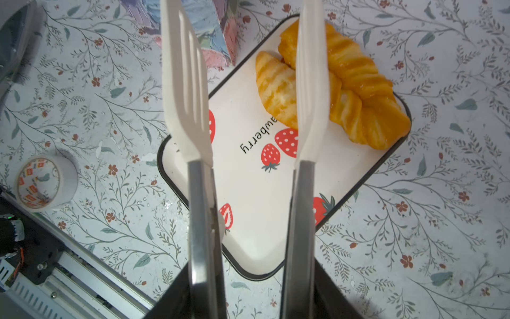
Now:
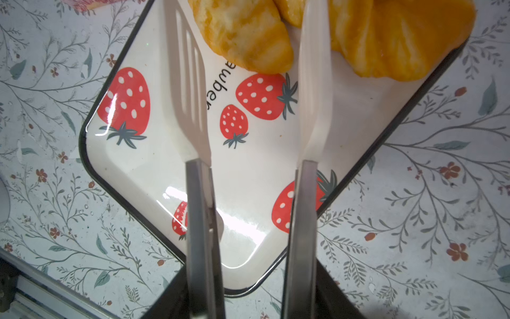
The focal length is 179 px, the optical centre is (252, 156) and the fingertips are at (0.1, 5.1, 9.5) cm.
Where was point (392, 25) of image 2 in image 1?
[370, 120]
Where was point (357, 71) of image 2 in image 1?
[351, 138]
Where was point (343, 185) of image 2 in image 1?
[338, 206]
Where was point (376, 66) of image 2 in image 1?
[361, 138]
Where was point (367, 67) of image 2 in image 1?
[357, 137]
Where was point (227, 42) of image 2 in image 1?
[279, 109]
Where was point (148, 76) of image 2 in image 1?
[217, 115]
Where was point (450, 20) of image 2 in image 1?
[398, 123]
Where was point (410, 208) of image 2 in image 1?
[378, 228]
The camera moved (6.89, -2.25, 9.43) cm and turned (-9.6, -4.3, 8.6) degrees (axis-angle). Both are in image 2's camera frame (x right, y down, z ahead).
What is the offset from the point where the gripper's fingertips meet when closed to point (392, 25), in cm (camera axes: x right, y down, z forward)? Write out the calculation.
Match in image 1: (370, 120)
Lens distortion: small, but non-square pixels can throw off triangulation
Depth ~ 13.2 cm
Right of the camera ~ 10.4 cm
Down from the camera ~ -9.0 cm
Offset = (right, down, depth) - fingertips = (10.4, -9.0, 13.2) - (0.1, 5.1, 9.5) = (10.3, -14.1, 3.7) cm
Between the fingers? no
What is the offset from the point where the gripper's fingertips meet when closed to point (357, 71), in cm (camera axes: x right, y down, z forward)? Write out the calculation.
Match in image 1: (351, 138)
Lens distortion: small, but non-square pixels can throw off triangulation
Depth ~ 15.5 cm
Right of the camera ~ 9.1 cm
Down from the camera ~ -6.9 cm
Offset = (right, down, depth) - fingertips = (9.1, -6.9, 15.5) - (0.1, 5.1, 9.5) = (9.0, -12.0, 6.0) cm
Between the fingers? no
